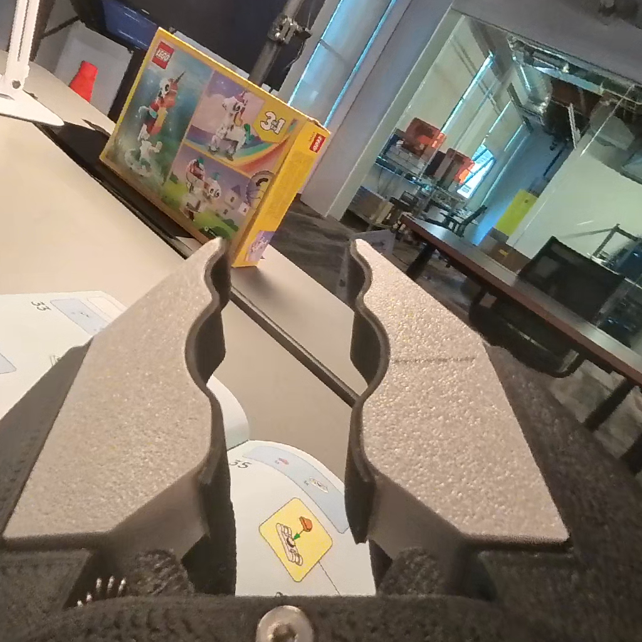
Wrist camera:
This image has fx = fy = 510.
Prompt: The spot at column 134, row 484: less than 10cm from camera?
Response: Yes

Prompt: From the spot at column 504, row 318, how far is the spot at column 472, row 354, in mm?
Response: 2832mm

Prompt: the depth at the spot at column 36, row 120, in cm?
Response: 48.3cm

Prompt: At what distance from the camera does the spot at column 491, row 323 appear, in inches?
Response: 109.9in

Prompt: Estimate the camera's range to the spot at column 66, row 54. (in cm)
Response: 243.7cm

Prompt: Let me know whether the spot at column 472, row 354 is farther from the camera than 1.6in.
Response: Yes

